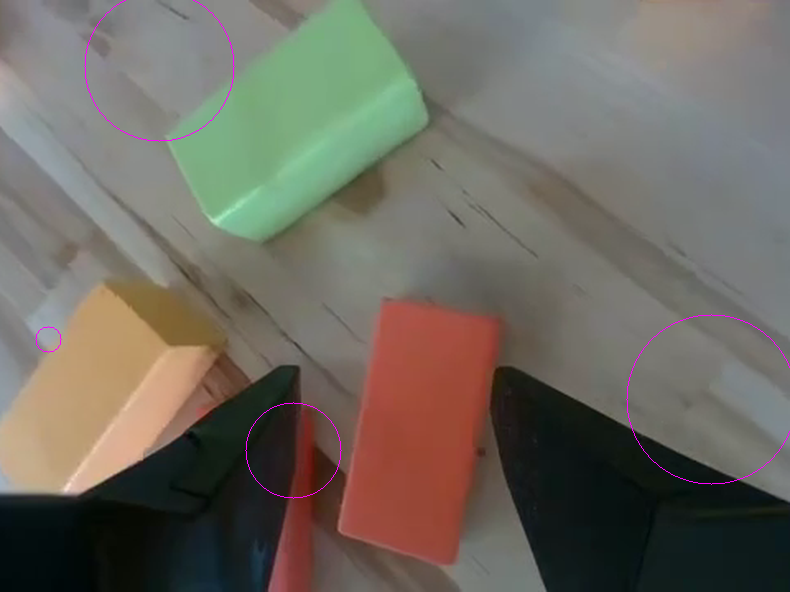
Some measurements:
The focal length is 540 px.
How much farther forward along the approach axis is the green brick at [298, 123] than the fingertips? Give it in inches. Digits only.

1.4

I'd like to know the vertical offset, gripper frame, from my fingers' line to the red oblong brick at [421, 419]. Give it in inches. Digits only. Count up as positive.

-0.5

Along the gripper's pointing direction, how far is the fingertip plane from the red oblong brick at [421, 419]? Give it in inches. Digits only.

0.5

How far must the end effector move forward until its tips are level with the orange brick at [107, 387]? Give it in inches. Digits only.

1.0

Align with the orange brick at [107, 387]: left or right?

left

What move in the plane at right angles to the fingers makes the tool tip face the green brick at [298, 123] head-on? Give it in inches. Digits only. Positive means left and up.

(1.0, 2.0)

